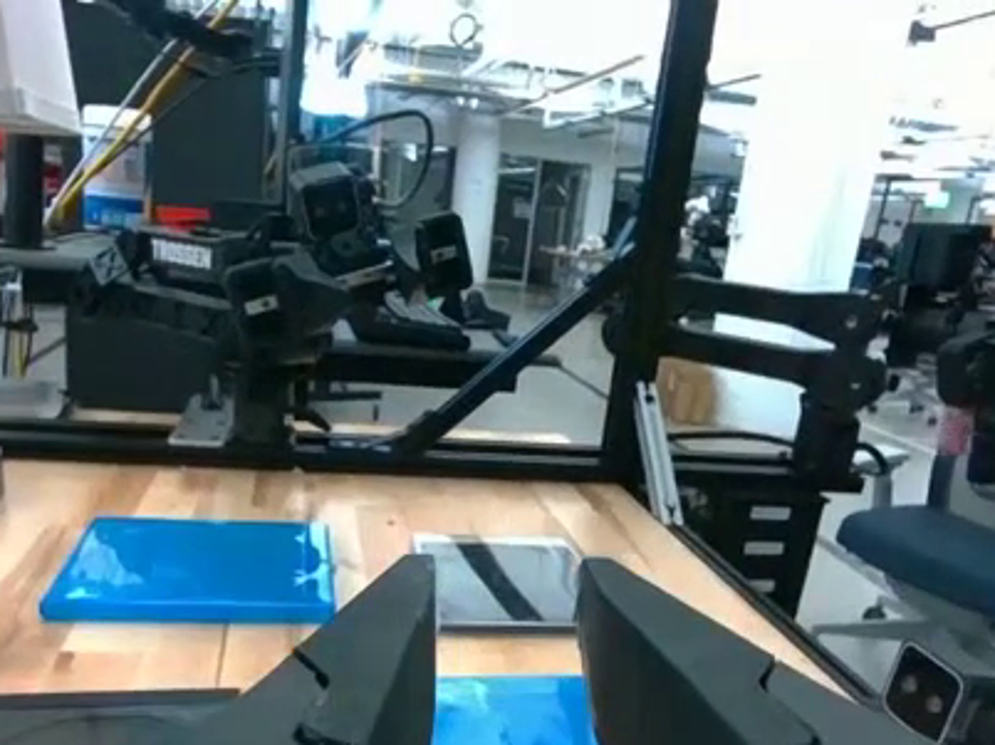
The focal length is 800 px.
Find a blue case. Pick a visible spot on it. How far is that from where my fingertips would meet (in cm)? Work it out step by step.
Where the fingertips would meet: pixel (514, 591), depth ≈ 11.0 cm
Blue case: pixel (154, 570), depth ≈ 47.8 cm
Ahead = object depth - fingertip depth = 47.8 - 11.0 = 36.8 cm
Right of the fingertips ≈ -18.1 cm
Down from the fingertips ≈ 5.2 cm
Total distance = √(ahead² + right² + down²) = √(36.8² + (-18.1)² + 5.2²) = 41.3 cm
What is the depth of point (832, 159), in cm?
324.1
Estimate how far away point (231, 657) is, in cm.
41.4
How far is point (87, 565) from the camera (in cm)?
47.7
